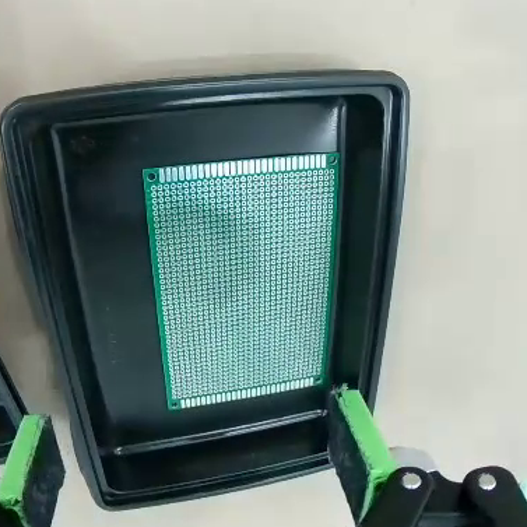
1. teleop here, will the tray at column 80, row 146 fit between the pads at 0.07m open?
nope
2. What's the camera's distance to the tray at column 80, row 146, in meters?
Somewhere near 0.175m.
